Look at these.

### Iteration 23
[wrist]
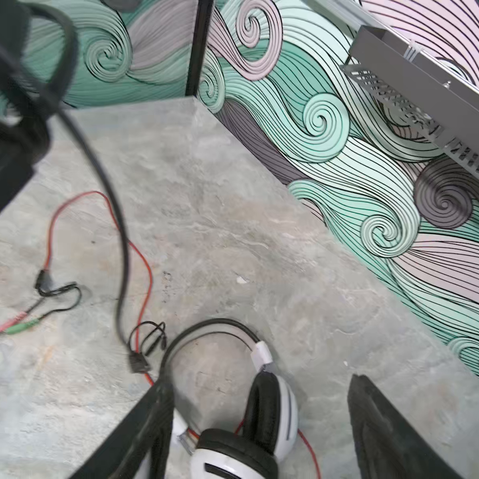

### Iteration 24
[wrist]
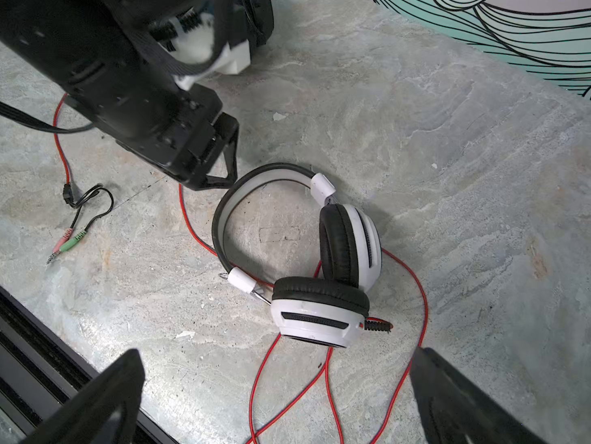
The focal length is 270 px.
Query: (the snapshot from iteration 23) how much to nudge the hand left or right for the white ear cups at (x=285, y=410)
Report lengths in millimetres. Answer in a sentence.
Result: To be in line with the white ear cups at (x=285, y=410), the fingertips should slide 33 millimetres to the right.
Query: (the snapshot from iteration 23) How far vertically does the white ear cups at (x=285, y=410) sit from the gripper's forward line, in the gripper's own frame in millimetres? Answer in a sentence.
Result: The up/down move of the end effector in its own frame that lines it up with the white ear cups at (x=285, y=410) is 242 millimetres down.
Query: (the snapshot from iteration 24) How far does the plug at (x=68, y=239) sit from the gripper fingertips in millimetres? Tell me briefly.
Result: The plug at (x=68, y=239) lies roughly 392 millimetres from the fingertips.
